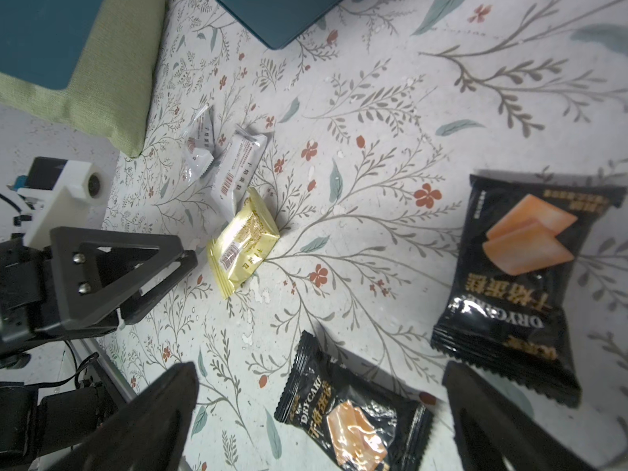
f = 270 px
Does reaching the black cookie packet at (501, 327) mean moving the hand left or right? right
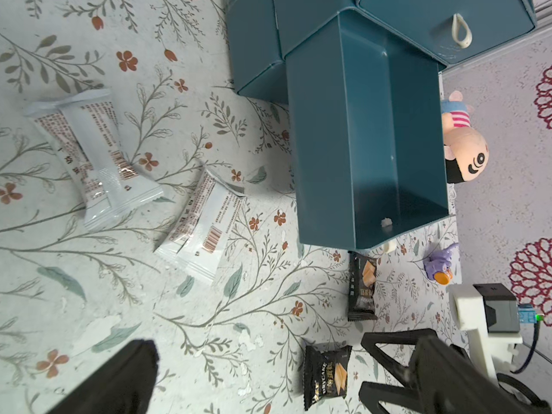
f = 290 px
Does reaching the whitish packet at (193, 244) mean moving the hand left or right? left
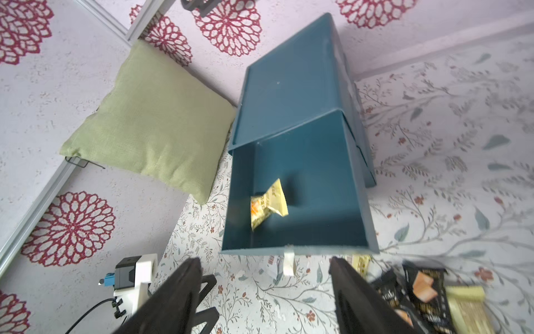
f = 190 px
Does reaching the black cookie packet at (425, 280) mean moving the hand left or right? right
